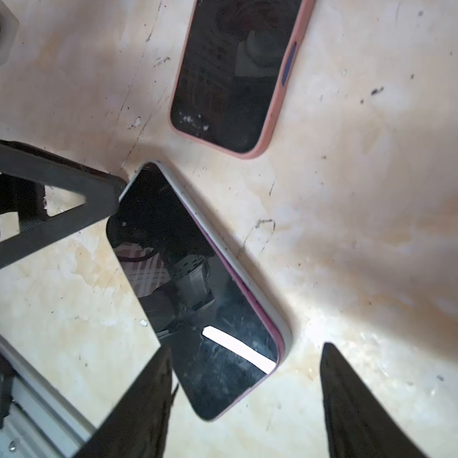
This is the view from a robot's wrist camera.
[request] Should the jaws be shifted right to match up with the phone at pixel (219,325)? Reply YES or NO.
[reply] NO
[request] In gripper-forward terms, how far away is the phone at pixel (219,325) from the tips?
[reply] 5.3 centimetres
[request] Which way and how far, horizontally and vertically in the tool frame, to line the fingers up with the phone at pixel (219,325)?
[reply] left 1.2 centimetres and down 4.3 centimetres
